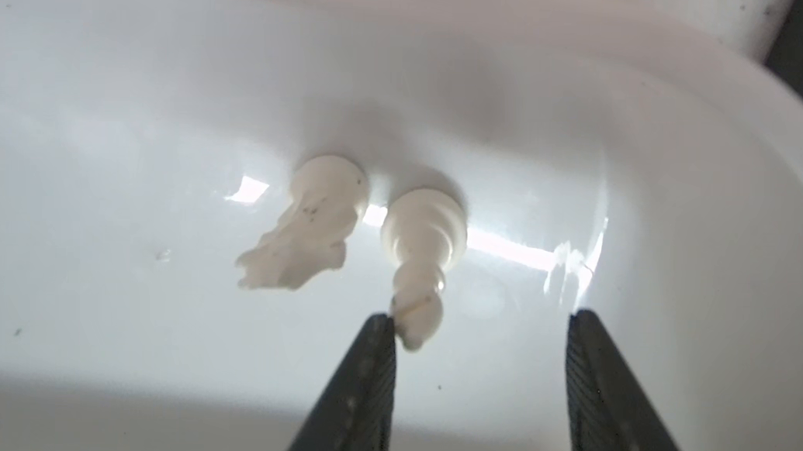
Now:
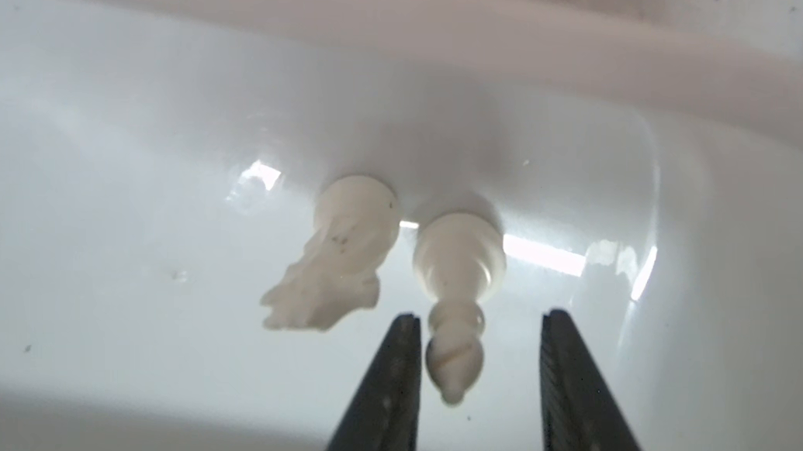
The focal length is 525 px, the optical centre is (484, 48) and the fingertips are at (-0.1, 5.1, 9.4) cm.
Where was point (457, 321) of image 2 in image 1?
[418, 280]
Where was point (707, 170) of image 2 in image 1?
[647, 140]
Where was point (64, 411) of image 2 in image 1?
[53, 393]
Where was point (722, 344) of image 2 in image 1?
[663, 298]
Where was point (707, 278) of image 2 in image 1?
[651, 243]
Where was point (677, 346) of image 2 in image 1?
[628, 308]
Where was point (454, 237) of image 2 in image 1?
[418, 210]
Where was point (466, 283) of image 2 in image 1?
[428, 249]
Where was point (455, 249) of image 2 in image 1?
[418, 220]
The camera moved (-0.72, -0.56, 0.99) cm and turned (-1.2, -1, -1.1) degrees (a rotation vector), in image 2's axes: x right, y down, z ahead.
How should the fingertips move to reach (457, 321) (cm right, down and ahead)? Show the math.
Match in image 1: (418, 280)
Lens distortion: small
With the camera's turn undone = (418, 280) rotated by (1.2, 1, 1.1) degrees = (424, 265)
Disparity in y = 265 − 321 = -56 px
Pixels from centre = 265 − 48 = 217 px
Depth = (focal length × move down − pixels from centre × move ahead) ÷ disparity = (525 × (-0.56) − 217 × 0.99) ÷ (-56) = (-294 − 214.83) ÷ (-56) = -508.83 ÷ (-56) = 9.1 cm
Right of the camera ≈ -0.5 cm
Down from the camera ≈ 4.4 cm
From the fingertips = (right, down, depth) − fingertips = (-0.5, 4.4, 9.1) − (-0.1, 5.1, 9.4) = (-0.4, -0.7, -0.3) cm
If I closed now, would that point be between the fingertips? yes
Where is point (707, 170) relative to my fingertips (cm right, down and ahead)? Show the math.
Match in image 1: (647, 140)
Lens distortion: small
With the camera's turn undone = (647, 140) rotated by (1.2, 1, 1.1) degrees = (655, 132)
Disparity in x = 655 − 707 = -52 px
Pixels from centre = 655 − 484 = 171 px
Depth = (focal length × move right − pixels from centre × move ahead) ÷ disparity = (525 × (-0.72) − 171 × 0.99) ÷ (-52) = (-378 − 169.29) ÷ (-52) = -547.29 ÷ (-52) = 10.5 cm
Right of the camera = (x − centre x) × depth ÷ focal length = (707 − 484) × 10.5 ÷ 525 = 4.5 cm
Down from the camera = (y − centre y) × depth ÷ focal length = (170 − 48) × 10.5 ÷ 525 = 2.4 cm
From the fingertips = (right, down, depth) − fingertips = (4.5, 2.4, 10.5) − (-0.1, 5.1, 9.4) = (4.6, -2.7, 1.1) cm
If I closed now, would that point be between the fingertips? no
